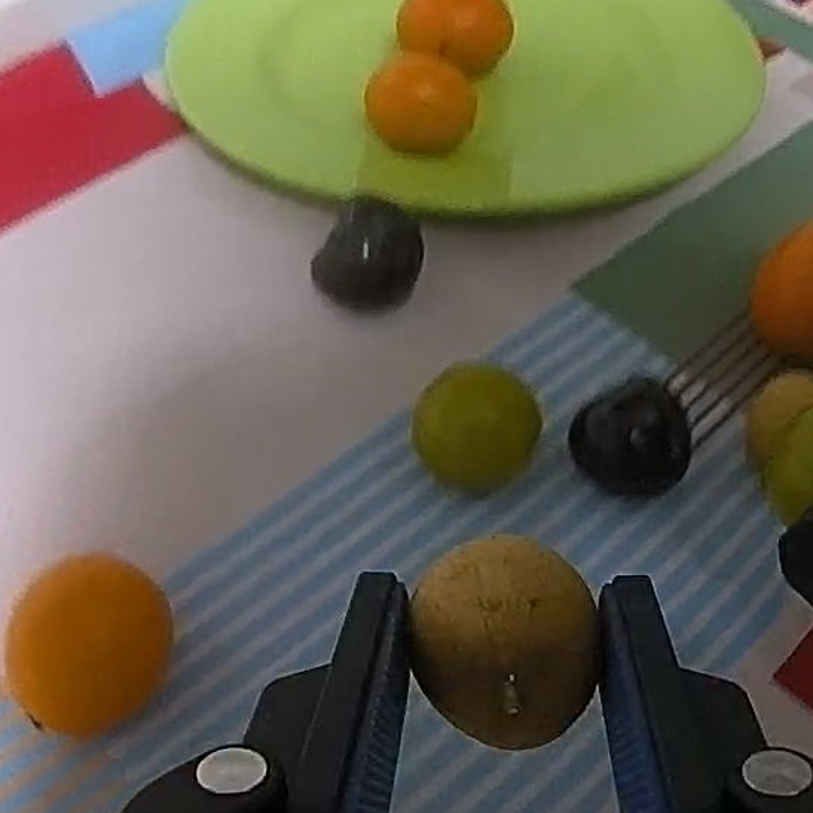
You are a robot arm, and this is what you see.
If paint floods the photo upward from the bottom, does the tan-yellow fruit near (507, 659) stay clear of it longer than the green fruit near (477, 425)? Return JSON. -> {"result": "no"}
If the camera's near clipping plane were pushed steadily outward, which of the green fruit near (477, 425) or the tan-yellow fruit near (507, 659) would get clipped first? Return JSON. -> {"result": "the tan-yellow fruit"}
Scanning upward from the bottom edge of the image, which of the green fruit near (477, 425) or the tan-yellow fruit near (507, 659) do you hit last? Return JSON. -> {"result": "the green fruit"}
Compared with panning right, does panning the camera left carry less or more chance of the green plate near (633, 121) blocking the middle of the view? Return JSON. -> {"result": "less"}
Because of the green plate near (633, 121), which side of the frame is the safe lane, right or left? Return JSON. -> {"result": "left"}
